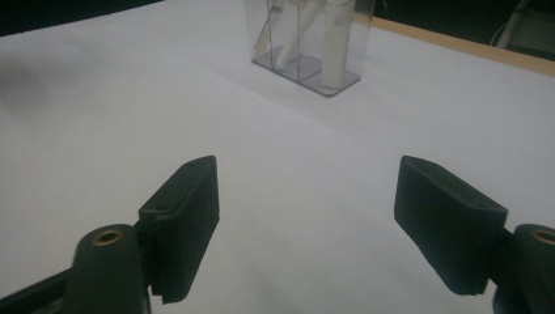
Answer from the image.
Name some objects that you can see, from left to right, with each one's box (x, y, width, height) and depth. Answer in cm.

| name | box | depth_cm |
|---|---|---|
| clear plastic organizer | [245, 0, 129, 97] | 25.9 |
| white cylindrical tube | [276, 0, 47, 71] | 24.9 |
| white cylindrical tube | [321, 0, 34, 89] | 23.0 |

